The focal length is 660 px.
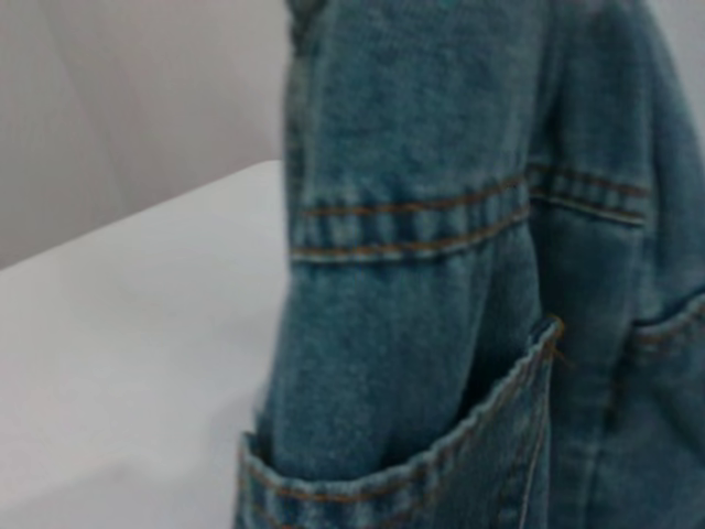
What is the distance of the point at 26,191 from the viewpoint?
83.6 centimetres

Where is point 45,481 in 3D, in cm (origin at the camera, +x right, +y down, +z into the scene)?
(-17.1, 11.7, 36.7)

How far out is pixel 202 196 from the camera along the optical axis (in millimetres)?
694

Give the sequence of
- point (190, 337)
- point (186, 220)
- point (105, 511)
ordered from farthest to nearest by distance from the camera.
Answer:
1. point (186, 220)
2. point (190, 337)
3. point (105, 511)

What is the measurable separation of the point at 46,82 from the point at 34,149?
3.27 inches

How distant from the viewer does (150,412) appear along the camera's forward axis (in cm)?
40.1

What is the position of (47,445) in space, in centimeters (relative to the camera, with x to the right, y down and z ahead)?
(-18.2, 10.5, 39.3)

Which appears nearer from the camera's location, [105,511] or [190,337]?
[105,511]

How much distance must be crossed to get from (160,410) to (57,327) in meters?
0.16

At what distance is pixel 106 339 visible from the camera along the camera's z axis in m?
0.48

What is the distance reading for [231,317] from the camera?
47.6 centimetres

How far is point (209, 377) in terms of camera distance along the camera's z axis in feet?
1.37

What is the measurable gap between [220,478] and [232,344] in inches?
4.70

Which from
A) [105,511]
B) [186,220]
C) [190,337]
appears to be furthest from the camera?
[186,220]

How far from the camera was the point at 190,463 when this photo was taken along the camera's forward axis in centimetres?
35.6

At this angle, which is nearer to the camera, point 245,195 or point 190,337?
point 190,337

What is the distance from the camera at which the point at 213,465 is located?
35.1 cm

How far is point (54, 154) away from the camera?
850mm

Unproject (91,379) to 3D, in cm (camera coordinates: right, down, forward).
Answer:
(-17.7, 7.5, 44.3)

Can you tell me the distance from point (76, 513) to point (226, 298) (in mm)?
196

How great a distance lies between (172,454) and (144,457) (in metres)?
0.02

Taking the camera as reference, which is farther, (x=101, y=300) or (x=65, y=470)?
(x=101, y=300)

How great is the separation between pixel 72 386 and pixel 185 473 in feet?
0.45
